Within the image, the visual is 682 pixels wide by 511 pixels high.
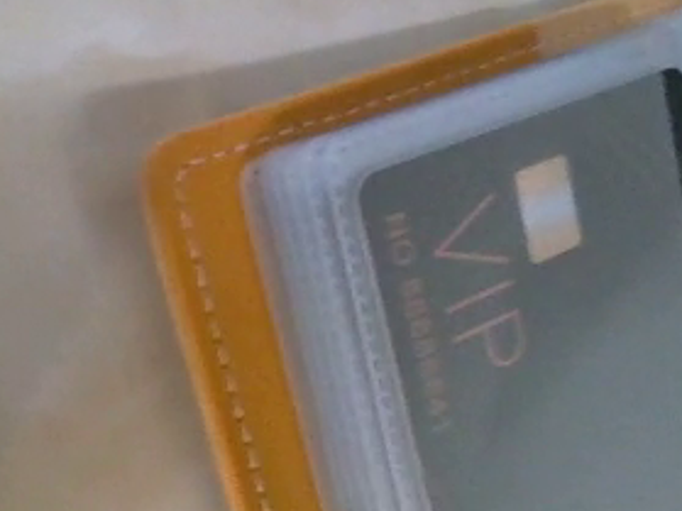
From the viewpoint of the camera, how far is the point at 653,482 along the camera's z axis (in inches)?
5.14

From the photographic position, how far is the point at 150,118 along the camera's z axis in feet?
0.34

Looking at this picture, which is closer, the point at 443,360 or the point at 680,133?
the point at 443,360

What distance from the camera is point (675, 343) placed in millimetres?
132

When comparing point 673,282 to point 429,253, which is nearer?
point 429,253

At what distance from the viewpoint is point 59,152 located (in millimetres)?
99

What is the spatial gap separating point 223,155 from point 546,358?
4.6cm

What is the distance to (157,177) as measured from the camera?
100 mm

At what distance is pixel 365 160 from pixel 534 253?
0.03m

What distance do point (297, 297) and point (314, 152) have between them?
0.049 feet

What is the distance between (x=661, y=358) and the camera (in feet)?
0.43

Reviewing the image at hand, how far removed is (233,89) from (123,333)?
3.1 cm

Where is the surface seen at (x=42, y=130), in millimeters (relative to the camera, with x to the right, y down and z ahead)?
(-31, -13, 98)

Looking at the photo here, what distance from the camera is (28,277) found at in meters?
0.10

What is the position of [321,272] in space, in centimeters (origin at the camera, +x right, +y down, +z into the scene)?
(-0.2, 0.2, 10.3)

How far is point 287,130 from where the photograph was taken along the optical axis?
10.5 cm

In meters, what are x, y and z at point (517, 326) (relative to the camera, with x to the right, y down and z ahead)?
(0.020, 0.008, 0.116)

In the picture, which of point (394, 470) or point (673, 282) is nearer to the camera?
point (394, 470)

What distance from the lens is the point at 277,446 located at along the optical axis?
10.4cm
